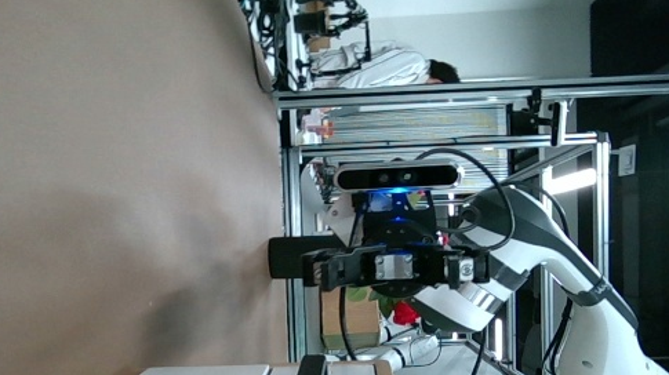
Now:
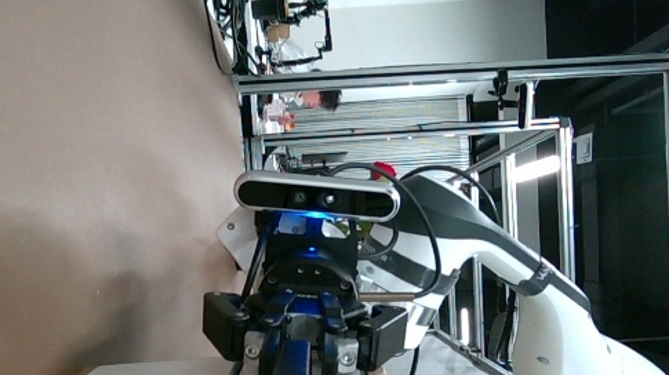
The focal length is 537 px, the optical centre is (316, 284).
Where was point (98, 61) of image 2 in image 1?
[155, 97]
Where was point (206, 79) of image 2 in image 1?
[247, 98]
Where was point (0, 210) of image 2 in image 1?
[76, 235]
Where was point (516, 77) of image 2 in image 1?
[550, 96]
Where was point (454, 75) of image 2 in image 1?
[492, 92]
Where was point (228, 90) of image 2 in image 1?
[268, 107]
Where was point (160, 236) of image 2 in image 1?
[202, 249]
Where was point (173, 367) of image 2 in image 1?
[212, 371]
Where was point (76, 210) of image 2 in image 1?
[133, 231]
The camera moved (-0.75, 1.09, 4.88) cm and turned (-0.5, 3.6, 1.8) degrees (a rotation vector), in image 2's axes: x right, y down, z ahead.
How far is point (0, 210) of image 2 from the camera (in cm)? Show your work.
Same point in image 1: (76, 235)
Lens distortion: small
With the camera's turn undone = (76, 235) rotated by (0.5, -3.6, -1.8) degrees = (33, 237)
Disparity in x = 33 - 0 = 33 px
Pixels from centre = 33 - 316 = -283 px
Depth = (focal length * move right - pixels from centre * move ahead) / disparity = (537 * (-0.75) - (-283) * 4.88) / 33 = (-402.75 - (-1381.04)) / 33 = 978.29 / 33 = 29.6 cm
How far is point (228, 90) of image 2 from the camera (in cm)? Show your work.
Same point in image 1: (268, 107)
Lens distortion: small
With the camera's turn undone = (268, 107) rotated by (0.5, -3.6, -1.8) degrees = (228, 102)
Disparity in y = 102 - 90 = 12 px
Pixels from centre = 102 - 284 = -182 px
Depth = (focal length * move down - pixels from centre * move ahead) / disparity = (537 * 1.09 - (-182) * 4.88) / 12 = (585.33 - (-888.16)) / 12 = 1473.49 / 12 = 122.8 cm
